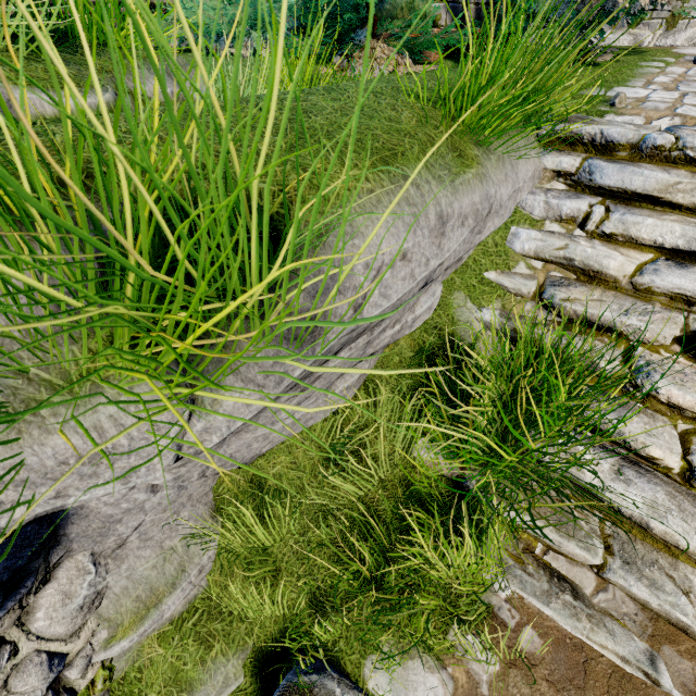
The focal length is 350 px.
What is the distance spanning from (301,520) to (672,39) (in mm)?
7124

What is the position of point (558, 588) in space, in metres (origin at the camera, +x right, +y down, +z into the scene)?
(1.19, 1.36, 1.97)

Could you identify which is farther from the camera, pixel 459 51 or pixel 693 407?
pixel 459 51

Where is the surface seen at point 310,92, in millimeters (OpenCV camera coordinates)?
(-222, -1511, 2062)

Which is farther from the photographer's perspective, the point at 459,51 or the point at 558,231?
the point at 459,51

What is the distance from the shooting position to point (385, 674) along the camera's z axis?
72.3 inches

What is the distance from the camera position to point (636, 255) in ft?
8.20

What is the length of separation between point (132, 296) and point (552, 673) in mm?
2546

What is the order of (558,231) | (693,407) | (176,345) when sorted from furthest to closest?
(558,231), (693,407), (176,345)

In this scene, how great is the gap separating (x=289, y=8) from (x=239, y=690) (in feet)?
18.7

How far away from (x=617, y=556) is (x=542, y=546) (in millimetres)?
372

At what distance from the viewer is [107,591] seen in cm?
191

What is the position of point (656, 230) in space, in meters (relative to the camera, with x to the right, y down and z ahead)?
(2.16, -0.83, 2.44)

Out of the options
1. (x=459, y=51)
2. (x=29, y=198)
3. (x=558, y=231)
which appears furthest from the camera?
(x=459, y=51)

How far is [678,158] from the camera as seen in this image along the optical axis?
262 centimetres

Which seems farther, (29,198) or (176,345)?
(176,345)

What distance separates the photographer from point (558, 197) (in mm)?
2756

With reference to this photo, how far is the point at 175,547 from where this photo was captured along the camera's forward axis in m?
2.10

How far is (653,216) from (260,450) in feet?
10.4

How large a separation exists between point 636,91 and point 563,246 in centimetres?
220

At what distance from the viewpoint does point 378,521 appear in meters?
2.26

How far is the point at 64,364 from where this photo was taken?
1.01 metres

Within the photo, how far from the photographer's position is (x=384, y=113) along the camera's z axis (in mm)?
1956
